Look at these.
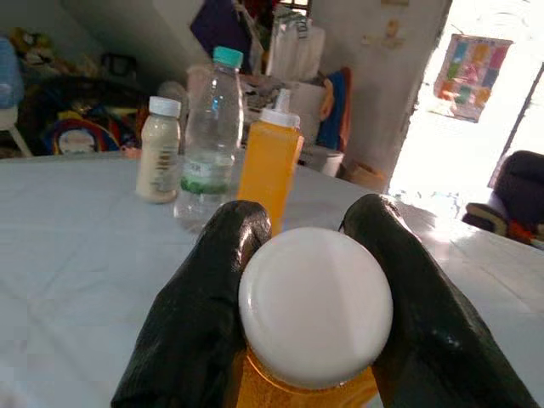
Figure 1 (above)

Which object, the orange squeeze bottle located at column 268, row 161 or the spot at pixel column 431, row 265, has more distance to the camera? the orange squeeze bottle located at column 268, row 161
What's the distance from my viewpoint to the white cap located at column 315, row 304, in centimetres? approx. 6.1 centimeters
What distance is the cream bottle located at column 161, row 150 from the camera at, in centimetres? approx. 42.5 centimeters
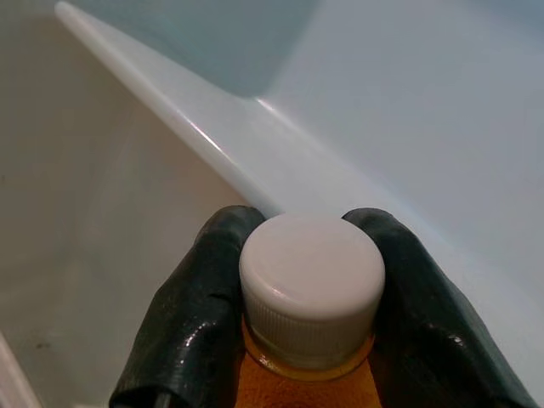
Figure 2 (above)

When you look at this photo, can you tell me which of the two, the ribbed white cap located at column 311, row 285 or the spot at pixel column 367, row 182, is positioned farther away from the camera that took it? the spot at pixel column 367, row 182
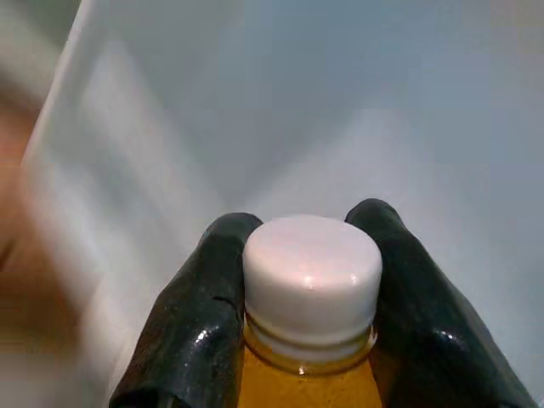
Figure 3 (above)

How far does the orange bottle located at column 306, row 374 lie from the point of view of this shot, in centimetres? approx. 6.4 centimeters
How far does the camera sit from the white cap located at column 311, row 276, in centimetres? approx. 6.0 centimeters
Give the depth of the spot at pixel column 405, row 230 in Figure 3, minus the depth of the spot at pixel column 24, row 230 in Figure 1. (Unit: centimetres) -25.4 centimeters
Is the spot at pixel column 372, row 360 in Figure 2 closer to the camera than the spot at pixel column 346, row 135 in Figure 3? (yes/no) yes
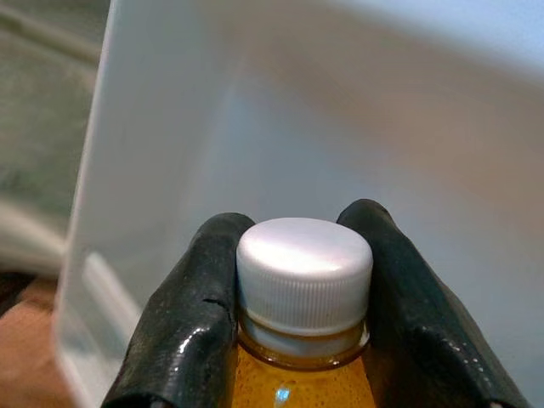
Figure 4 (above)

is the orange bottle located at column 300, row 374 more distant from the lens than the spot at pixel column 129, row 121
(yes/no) no
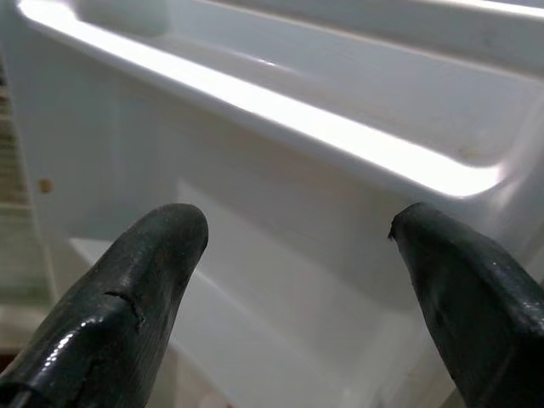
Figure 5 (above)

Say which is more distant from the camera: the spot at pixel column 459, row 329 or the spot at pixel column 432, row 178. the spot at pixel column 432, row 178
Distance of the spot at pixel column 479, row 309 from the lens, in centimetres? approx. 6.5 centimeters
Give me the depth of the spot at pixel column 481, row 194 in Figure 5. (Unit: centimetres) approx. 10.7 centimeters
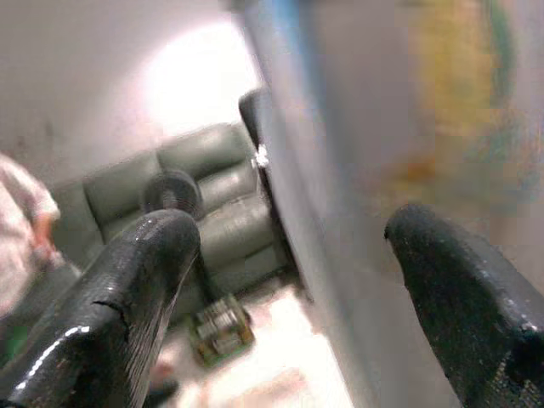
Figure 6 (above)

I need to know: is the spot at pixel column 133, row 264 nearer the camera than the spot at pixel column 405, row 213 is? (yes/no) yes
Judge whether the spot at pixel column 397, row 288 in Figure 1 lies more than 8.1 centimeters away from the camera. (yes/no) no
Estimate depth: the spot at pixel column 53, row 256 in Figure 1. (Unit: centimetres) approx. 30.5 centimeters
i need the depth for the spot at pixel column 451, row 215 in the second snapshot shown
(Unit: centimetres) approx. 12.9 centimeters
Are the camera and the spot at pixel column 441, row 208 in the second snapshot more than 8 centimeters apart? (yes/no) yes
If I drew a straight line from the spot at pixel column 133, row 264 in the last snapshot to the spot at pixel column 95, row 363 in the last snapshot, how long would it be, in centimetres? approx. 1.9 centimeters
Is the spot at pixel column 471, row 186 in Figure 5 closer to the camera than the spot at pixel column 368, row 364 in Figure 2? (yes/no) no
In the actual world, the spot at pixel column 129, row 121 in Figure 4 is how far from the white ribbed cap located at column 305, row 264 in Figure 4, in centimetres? approx. 17.5 centimeters
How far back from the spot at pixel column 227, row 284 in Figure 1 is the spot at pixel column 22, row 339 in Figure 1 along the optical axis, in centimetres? approx. 15.8 centimeters
